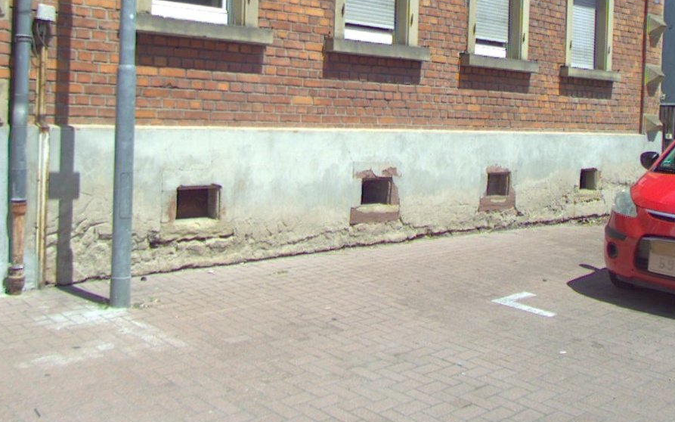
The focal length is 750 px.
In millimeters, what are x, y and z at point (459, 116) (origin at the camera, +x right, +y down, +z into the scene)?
(1376, -1048, 8641)

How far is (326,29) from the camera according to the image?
711cm

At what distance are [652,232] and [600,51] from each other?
217 inches

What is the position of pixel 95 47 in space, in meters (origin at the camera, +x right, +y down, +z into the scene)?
(-1.85, -1.19, 5.52)

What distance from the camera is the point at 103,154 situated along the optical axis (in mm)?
5501

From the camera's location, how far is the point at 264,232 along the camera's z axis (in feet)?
22.2

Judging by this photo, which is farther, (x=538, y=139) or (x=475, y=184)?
(x=538, y=139)

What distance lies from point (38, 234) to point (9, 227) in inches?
8.4

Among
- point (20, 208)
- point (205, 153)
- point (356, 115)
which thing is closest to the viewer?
point (20, 208)

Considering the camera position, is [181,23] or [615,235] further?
[615,235]

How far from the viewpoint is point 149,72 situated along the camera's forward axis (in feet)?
19.3

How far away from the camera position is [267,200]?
6760 millimetres

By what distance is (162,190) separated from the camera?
6013 millimetres

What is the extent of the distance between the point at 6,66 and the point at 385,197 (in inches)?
164

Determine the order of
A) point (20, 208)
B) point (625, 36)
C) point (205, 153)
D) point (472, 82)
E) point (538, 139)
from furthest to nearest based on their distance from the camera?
point (625, 36) → point (538, 139) → point (472, 82) → point (205, 153) → point (20, 208)

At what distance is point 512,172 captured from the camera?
9315 millimetres

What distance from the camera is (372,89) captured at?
25.0 ft

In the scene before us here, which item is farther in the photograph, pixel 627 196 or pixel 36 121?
pixel 627 196

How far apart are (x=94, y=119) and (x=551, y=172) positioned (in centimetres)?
630

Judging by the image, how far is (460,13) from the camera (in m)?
8.46

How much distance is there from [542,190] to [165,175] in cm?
551

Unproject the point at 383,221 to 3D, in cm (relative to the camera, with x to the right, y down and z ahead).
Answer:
(46, 9, 783)

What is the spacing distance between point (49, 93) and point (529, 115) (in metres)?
6.22
